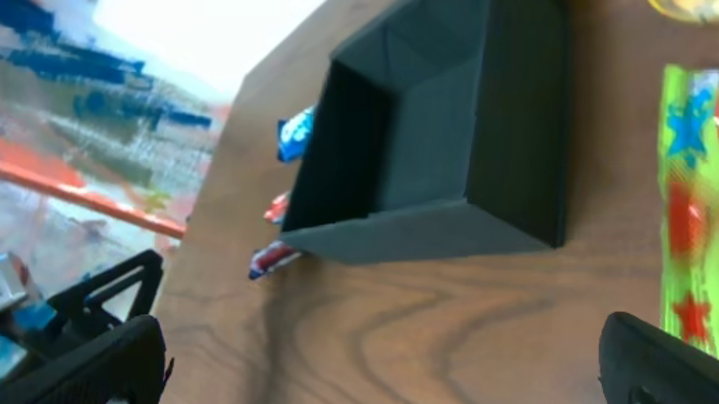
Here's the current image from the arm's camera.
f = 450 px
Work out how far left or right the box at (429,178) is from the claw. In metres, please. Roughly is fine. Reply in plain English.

0.04 m to the right or so.

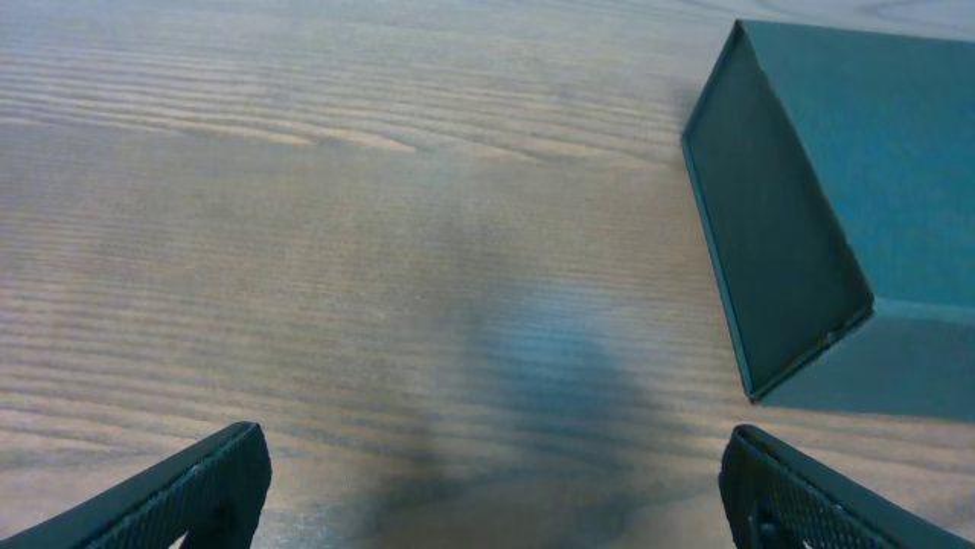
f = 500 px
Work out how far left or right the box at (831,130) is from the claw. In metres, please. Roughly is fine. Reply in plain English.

0.14 m to the right or so.

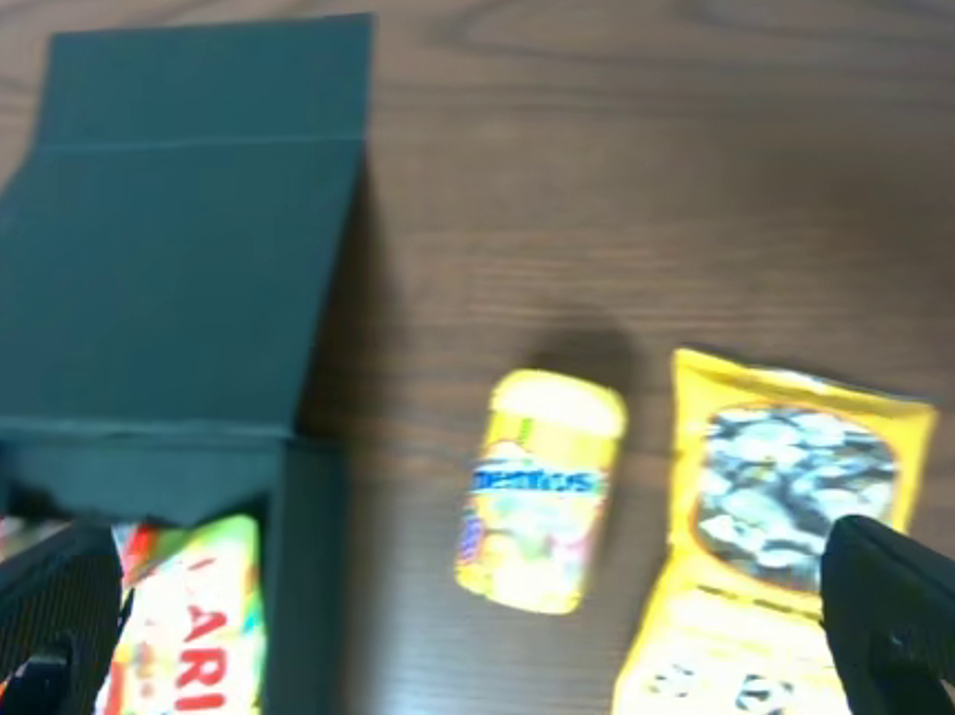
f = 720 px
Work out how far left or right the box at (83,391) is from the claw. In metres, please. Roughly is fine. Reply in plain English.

0.16 m to the left or so.

